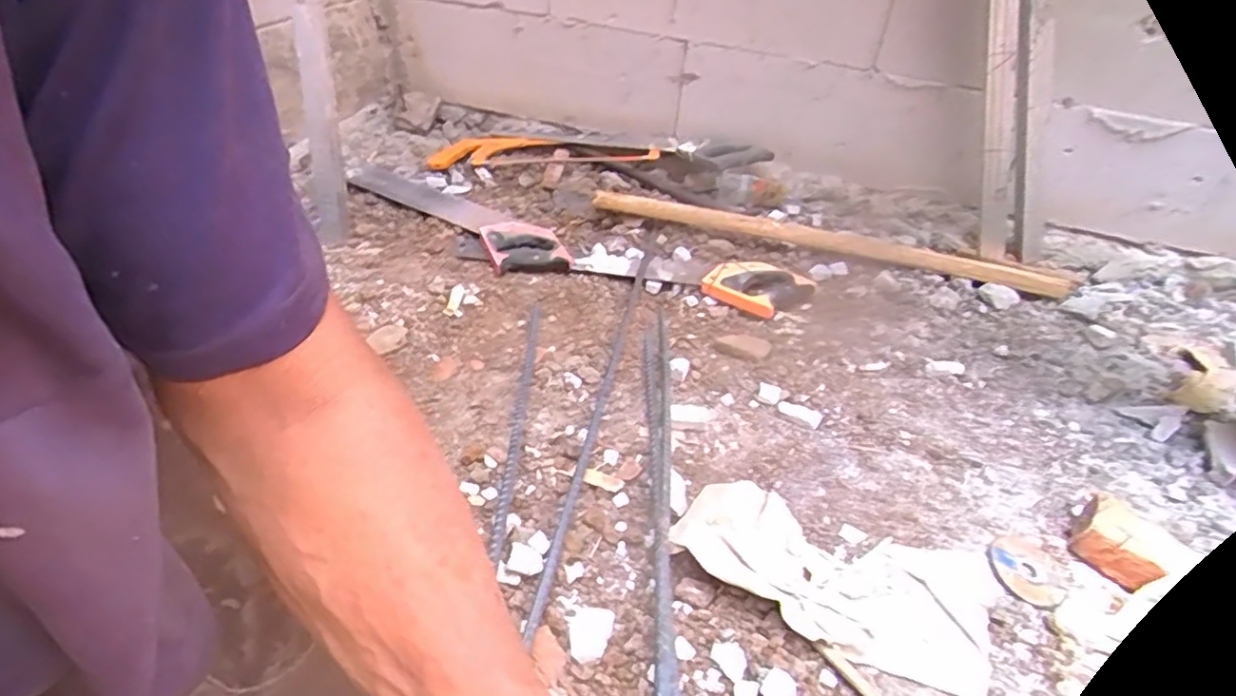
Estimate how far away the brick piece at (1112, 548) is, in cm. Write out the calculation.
Opposite edges: (1079, 515), (1165, 576)
Physical size ≈ 10.5 cm
Apparent size = sqrt((1165 - 1079)^2 + (576 - 515)^2) = 105 px
Focal length ≈ 650 px
Depth = focal length * physical size / apparent size = 650 * 10.5 / 105 = 65.0 cm
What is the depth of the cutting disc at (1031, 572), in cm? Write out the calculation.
Opposite edges: (993, 541), (1060, 603)
Physical size ≈ 8.8 cm
Apparent size = sqrt((1060 - 993)^2 + (603 - 541)^2) = 91 px
Depth = focal length * physical size / apparent size = 650 * 8.8 / 91 = 62.9 cm
